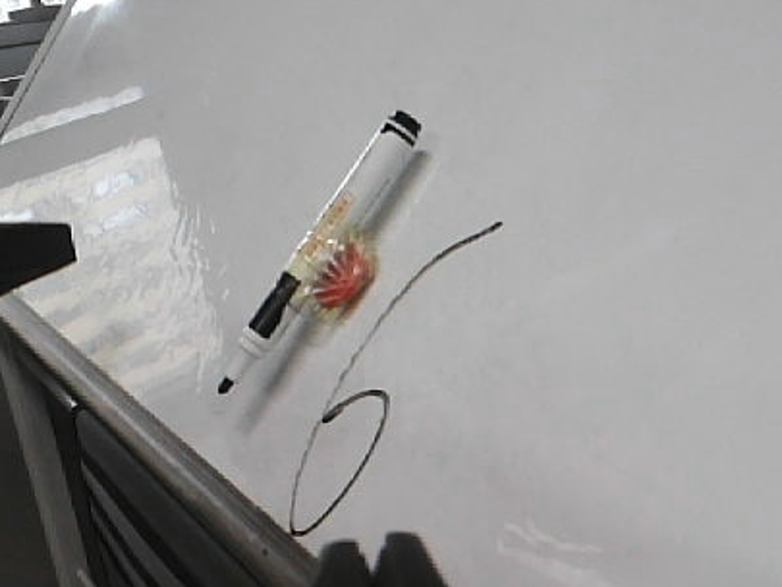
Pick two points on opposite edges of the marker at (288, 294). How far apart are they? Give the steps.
True size ≈ 14.1 cm
Edge pixels: (220, 393), (413, 118)
Apparent size = √((413 − 220)² + (393 − 118)²) = 336 px
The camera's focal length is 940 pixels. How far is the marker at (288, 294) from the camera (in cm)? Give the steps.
Depth = focal length × true size ÷ apparent size = 940 × 14.1 ÷ 336 = 39.4 cm
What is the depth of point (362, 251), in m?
0.40
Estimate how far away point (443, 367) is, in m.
0.35
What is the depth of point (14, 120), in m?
0.85
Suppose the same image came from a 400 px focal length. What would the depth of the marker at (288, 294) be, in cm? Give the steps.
Depth = focal length × true size ÷ apparent size = 400 × 14.1 ÷ 336 = 16.8 cm
